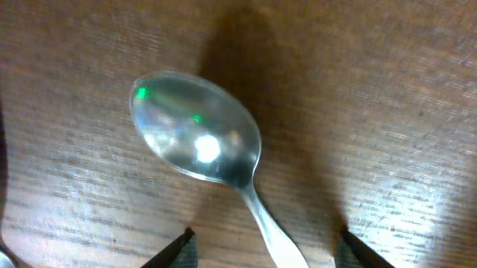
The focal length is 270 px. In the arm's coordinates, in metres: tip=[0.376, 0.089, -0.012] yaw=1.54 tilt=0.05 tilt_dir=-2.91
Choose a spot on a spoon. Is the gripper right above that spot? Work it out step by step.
Spoon: at (195, 125)
Where the gripper would land: (265, 245)
Offset right in the picture ≈ -0.018 m
Offset up in the picture ≈ 0.046 m
Picture right, in the arm's axes = (cos(yaw), sin(yaw)) = (cos(1.54), sin(1.54)) = (0.031, 1.000)
Picture up, in the arm's axes = (-sin(yaw), cos(yaw)) = (-1.000, 0.031)
Move = offset right * picture right + offset up * picture up = -0.018 * (0.031, 1.000) + 0.046 * (-1.000, 0.031) = (-0.047, -0.017) m
New position = tip + move = (0.376, 0.089) + (-0.047, -0.017) = (0.329, 0.072) m
Length of the move = sqrt((-0.047)^2 + (-0.017)^2) = 0.050 m
Lined up (within 0.02 m)? 0.050 >= 0.02, so no
